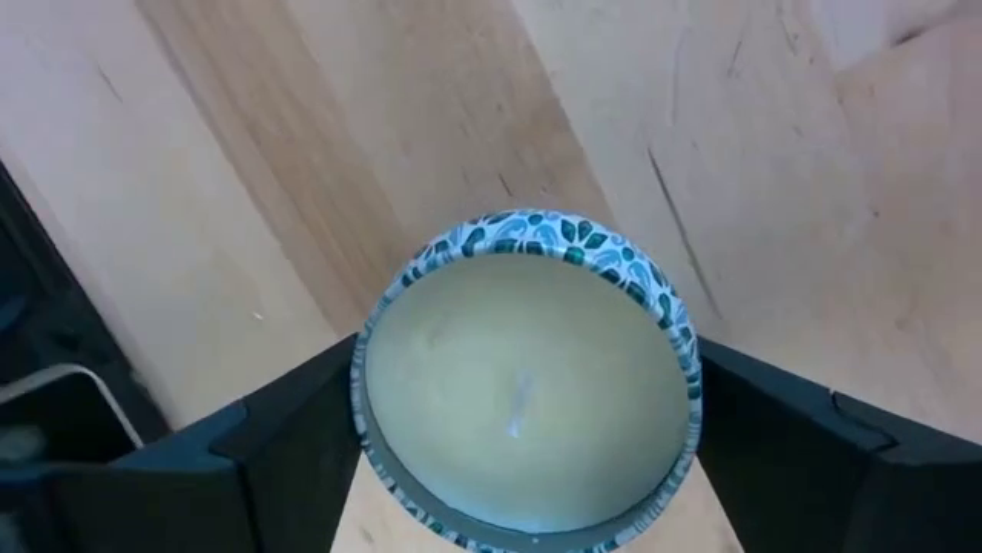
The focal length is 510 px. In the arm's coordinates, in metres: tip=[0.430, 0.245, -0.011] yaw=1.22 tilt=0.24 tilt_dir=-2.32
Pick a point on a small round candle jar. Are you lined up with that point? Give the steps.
Small round candle jar: at (527, 392)
Spot straight below the gripper: (537, 361)
Gap right in the image ≈ 0.000 m
Gap up in the image ≈ 0.002 m
Image right, in the arm's axes = (cos(yaw), sin(yaw)) = (cos(1.22), sin(1.22)) = (0.344, 0.939)
Image up, in the arm's axes = (-sin(yaw), cos(yaw)) = (-0.939, 0.344)
Move = gap right * image right + gap up * image up = 0.000 * (0.344, 0.939) + 0.002 * (-0.939, 0.344) = (-0.002, 0.001) m
Goal = tip + move = (0.430, 0.245) + (-0.002, 0.001) = (0.428, 0.246) m
Length of the move = sqrt((-0.002)^2 + 0.001^2) = 0.002 m
Lined up (within 0.02 m)? 0.002 < 0.02, so yes
